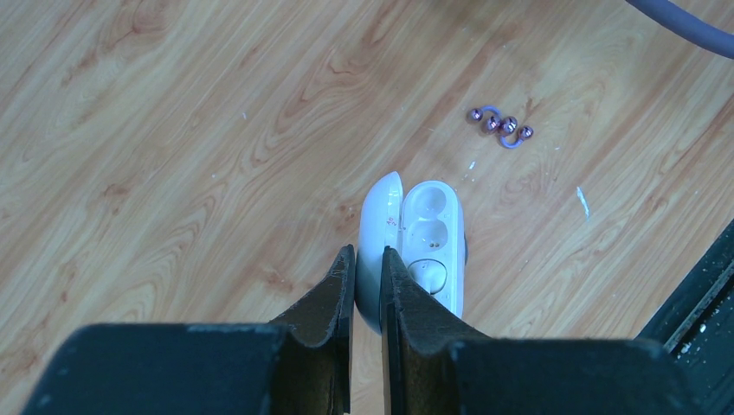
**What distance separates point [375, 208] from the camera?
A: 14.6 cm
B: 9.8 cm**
A

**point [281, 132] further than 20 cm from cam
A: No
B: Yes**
B

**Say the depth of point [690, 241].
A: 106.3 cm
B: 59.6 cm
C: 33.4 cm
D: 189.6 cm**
C

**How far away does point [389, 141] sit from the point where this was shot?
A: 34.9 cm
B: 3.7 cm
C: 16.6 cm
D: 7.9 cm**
A

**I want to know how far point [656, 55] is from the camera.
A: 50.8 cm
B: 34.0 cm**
B

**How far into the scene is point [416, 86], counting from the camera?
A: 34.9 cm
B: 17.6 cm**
A

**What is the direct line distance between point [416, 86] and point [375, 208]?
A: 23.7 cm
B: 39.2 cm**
A

